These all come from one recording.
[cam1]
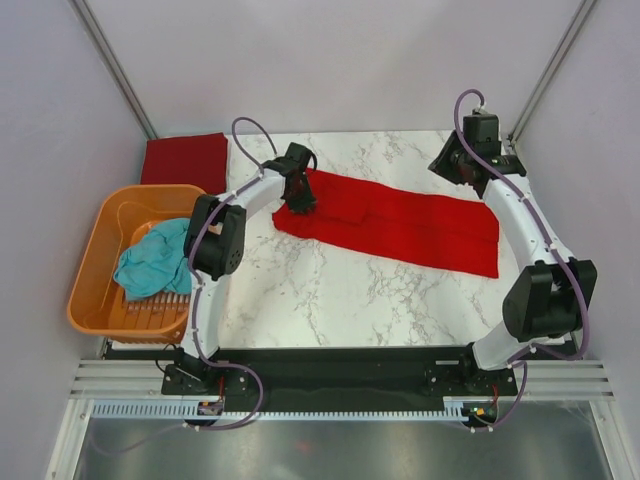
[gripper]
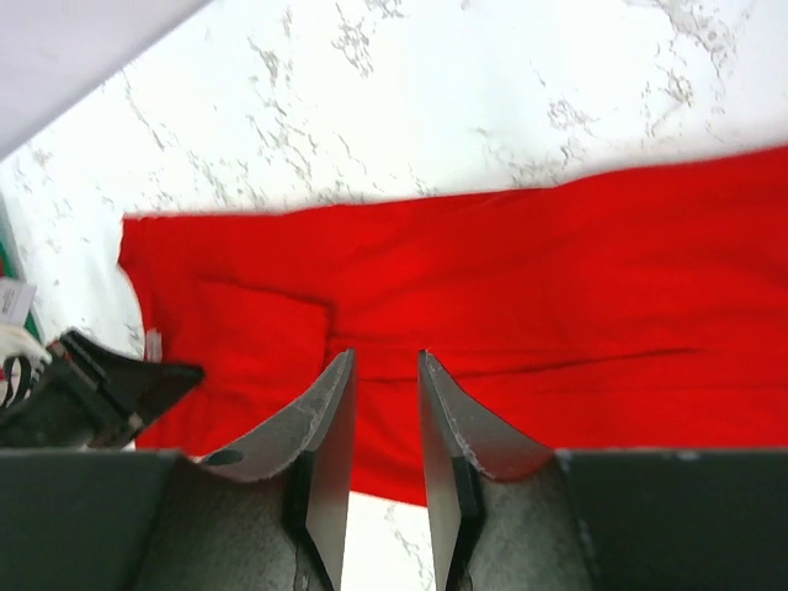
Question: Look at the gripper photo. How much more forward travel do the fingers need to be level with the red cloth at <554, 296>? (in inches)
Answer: about 5.0 inches

